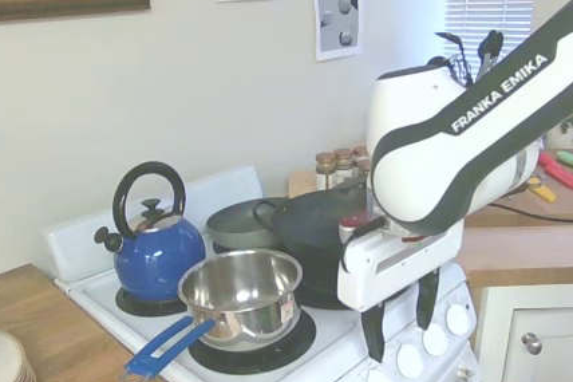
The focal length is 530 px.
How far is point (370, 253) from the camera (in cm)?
57.6
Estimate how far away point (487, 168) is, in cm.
40.7
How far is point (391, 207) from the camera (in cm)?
46.8
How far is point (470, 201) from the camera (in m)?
0.445
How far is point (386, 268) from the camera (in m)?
0.602
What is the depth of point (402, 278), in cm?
62.6
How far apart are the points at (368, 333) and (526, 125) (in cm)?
35.7
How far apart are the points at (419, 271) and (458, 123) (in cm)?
27.7
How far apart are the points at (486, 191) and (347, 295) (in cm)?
20.2
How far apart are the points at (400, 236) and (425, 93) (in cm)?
16.5
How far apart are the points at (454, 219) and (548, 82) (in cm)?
13.1
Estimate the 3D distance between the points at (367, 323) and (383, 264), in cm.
9.3
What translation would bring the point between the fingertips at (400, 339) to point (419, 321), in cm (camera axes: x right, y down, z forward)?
3.0, -2.1, 1.8
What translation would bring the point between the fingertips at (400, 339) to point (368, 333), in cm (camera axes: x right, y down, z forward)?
-5.0, -1.7, -3.5
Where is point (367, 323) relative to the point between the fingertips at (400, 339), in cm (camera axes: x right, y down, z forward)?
-5.3, -3.0, -4.3
